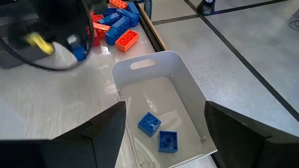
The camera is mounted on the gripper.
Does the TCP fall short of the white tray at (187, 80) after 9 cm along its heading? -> yes
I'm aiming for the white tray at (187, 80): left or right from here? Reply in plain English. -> Relative to the gripper, the white tray at (187, 80) is on the right.
